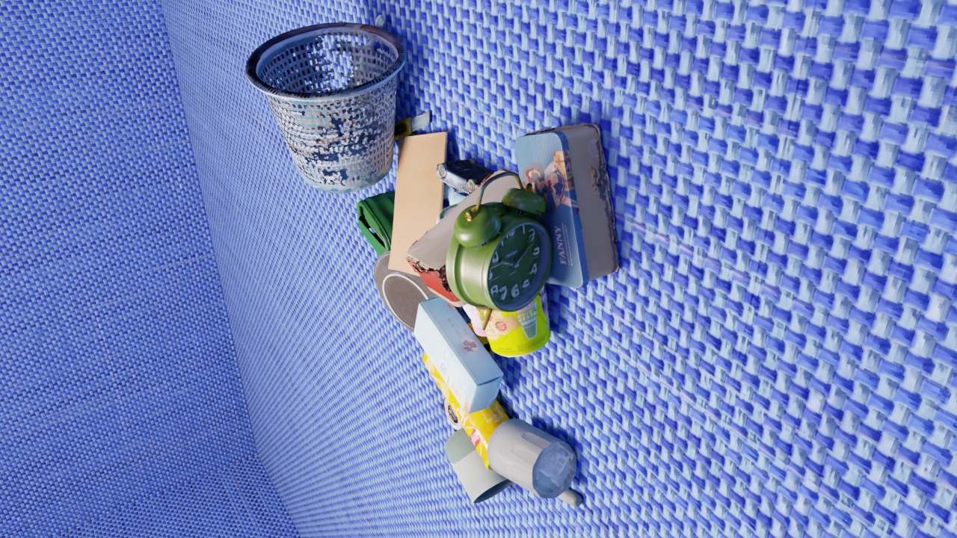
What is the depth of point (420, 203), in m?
1.024
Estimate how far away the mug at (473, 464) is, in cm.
111.4
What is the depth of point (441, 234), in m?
0.768
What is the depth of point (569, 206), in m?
0.720
